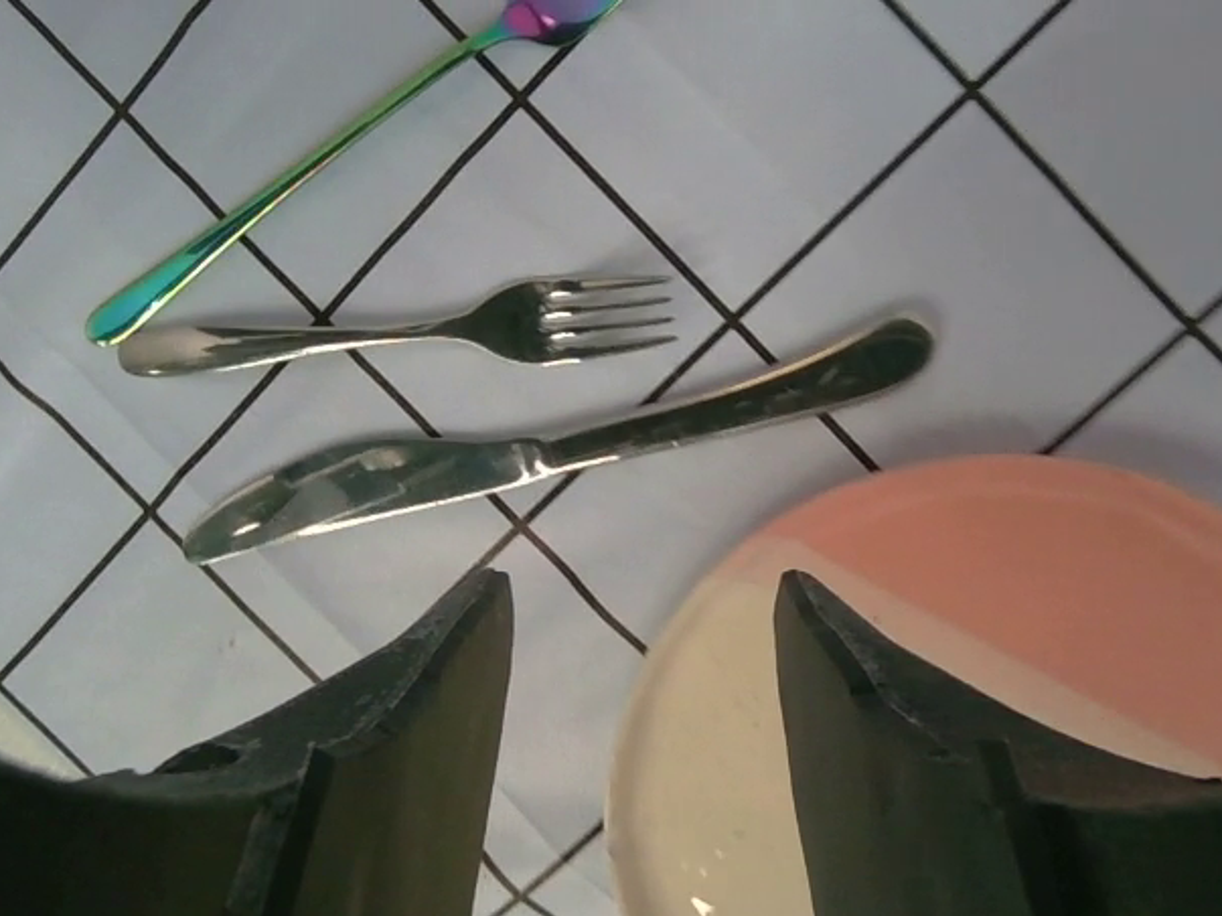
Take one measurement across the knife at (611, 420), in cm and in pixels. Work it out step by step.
True span ≈ 21.7 cm
Edge pixels: (199, 521), (934, 342)
Span in pixels = sqrt((934 - 199)^2 + (521 - 342)^2) = 756 px
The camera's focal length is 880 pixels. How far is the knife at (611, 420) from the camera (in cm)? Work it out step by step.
Distance = focal length * true span / span in pixels = 880 * 21.7 / 756 = 25.3 cm
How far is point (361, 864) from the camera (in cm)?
6.8
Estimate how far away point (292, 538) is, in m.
0.26
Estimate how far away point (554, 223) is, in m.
0.23
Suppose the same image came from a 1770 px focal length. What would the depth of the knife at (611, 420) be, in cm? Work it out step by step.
Distance = focal length * true span / span in pixels = 1770 * 21.7 / 756 = 50.8 cm
